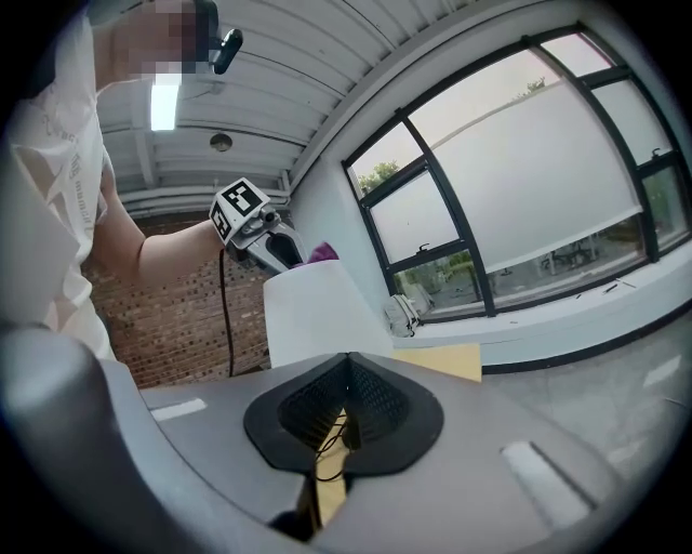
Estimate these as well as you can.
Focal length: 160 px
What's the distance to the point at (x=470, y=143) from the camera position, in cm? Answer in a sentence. It's roughly 98.2 cm from the lens.
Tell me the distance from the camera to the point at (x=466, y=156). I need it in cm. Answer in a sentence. The point at (x=466, y=156) sits about 104.3 cm away.
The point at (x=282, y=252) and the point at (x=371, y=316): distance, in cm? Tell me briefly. About 19.6 cm.
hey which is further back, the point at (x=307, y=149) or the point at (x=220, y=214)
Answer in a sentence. The farther one is the point at (x=307, y=149).
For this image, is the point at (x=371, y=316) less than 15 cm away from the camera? Nope
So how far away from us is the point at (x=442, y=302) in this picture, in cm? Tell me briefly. Roughly 150.9 cm from the viewpoint.
